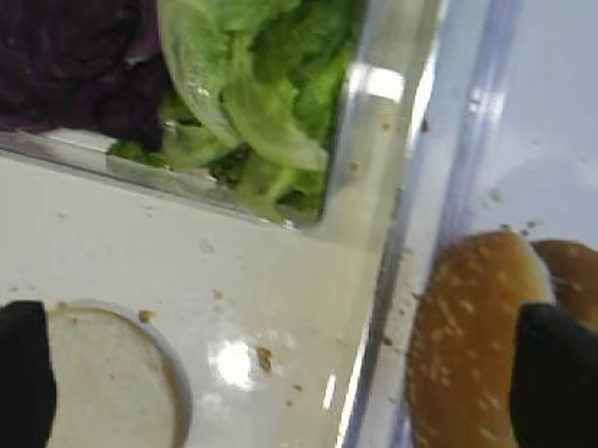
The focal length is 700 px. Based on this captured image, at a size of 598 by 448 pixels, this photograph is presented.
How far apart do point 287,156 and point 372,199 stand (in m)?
0.060

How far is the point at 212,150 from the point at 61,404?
0.136 meters

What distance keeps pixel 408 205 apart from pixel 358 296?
4.6 centimetres

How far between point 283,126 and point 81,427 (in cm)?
16.8

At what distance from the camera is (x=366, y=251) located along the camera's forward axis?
31.2 cm

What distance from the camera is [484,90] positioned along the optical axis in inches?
11.85

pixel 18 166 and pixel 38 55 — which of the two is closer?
pixel 38 55

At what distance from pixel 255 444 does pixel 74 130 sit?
0.546 ft

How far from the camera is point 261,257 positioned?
32.0cm

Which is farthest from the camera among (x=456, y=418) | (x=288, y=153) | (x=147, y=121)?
(x=147, y=121)

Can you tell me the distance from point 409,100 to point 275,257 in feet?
0.301

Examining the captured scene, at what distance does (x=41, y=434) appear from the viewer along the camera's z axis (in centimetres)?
11.7

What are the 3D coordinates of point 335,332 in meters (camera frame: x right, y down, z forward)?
(0.016, 0.047, 0.317)

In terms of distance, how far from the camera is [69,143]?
32.9cm

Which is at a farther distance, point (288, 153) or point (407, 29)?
point (407, 29)

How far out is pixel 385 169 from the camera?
308 mm

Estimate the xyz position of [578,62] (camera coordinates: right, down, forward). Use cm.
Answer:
(11.7, -6.8, 29.5)

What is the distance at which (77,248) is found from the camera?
332 mm

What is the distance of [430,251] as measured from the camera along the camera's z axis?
1.014ft

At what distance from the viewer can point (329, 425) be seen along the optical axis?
320 millimetres

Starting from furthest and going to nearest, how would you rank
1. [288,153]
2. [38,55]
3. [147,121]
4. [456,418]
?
[147,121], [38,55], [288,153], [456,418]

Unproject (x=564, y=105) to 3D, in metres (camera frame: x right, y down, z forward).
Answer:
(0.112, -0.050, 0.297)

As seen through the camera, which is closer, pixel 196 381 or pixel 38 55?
pixel 38 55
